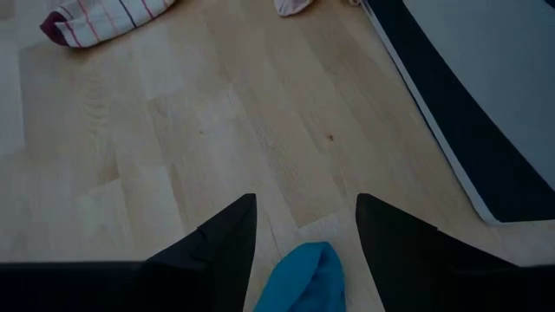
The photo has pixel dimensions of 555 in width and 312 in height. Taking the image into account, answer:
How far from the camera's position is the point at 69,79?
1.008 ft

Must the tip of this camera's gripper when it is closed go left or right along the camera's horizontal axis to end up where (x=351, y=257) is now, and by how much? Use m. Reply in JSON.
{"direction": "right", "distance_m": 0.043}

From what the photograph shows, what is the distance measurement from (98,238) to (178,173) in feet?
0.28

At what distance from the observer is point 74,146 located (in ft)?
0.90

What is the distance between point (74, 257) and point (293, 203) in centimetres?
18.9

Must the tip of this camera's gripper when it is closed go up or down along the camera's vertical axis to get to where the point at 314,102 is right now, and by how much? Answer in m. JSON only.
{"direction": "up", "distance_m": 0.070}

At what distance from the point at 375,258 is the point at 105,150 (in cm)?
27.0

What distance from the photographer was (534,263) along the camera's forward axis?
0.20 m

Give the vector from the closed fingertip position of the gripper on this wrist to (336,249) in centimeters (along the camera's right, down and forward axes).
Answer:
(3.3, 5.1, 10.5)

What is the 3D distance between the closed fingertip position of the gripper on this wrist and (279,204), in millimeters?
124

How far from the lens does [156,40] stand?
0.32m

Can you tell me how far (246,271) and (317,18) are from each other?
0.29 metres

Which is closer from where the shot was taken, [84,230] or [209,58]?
[84,230]

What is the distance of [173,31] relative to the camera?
31.7cm

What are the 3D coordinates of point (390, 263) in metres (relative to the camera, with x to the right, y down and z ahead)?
(0.031, 0.030, 0.079)

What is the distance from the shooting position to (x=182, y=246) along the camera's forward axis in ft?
0.21

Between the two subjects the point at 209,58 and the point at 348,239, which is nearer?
the point at 348,239

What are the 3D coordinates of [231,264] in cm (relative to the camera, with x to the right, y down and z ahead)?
(-1.2, 2.7, 7.1)

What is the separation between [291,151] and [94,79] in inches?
9.15

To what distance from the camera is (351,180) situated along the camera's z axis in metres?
0.23

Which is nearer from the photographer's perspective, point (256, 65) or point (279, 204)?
point (279, 204)

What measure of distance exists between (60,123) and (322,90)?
0.879 feet

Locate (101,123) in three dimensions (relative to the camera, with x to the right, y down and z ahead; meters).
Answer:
(-0.178, -0.034, 0.281)

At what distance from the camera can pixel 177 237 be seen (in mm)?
230

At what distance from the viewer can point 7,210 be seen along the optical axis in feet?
0.84
